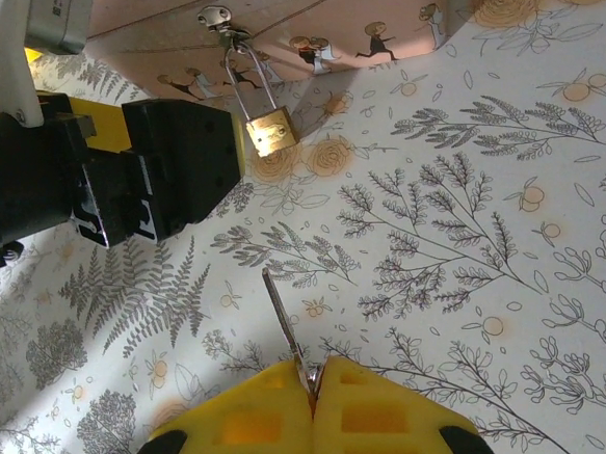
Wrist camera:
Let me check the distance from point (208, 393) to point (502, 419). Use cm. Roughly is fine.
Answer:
17 cm
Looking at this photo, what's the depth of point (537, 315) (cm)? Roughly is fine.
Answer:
19 cm
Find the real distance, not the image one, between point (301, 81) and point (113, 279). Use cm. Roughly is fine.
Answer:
21 cm
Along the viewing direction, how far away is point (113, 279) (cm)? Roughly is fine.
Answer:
32 cm
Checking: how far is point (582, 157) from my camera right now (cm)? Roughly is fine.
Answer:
20 cm
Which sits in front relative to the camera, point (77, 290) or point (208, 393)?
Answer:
Point (208, 393)
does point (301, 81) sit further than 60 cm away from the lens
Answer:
No
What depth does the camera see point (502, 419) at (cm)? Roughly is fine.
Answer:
18 cm
